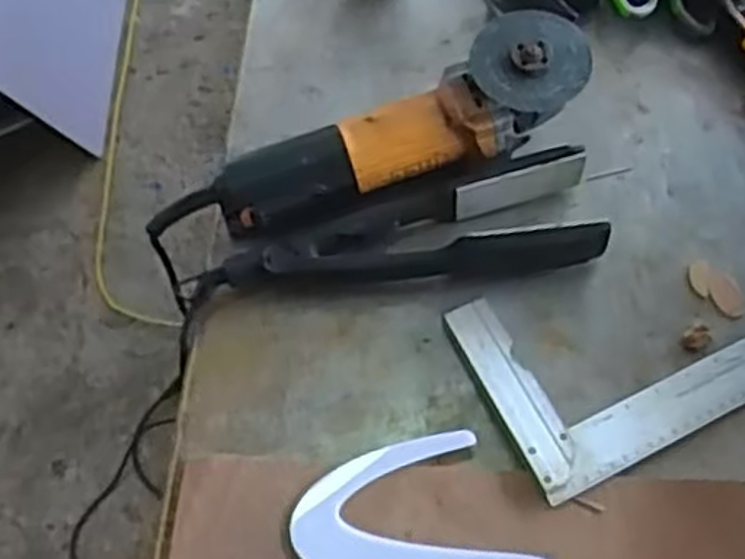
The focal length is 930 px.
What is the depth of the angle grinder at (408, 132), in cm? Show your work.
Opposite edges: (156, 241), (566, 18)
Physical span ~ 33.9 cm
Apparent span = sqrt((566 - 156)**2 + (241 - 18)**2) = 467 px
Distance = focal length * physical span / apparent span = 930 * 33.9 / 467 = 67.5 cm
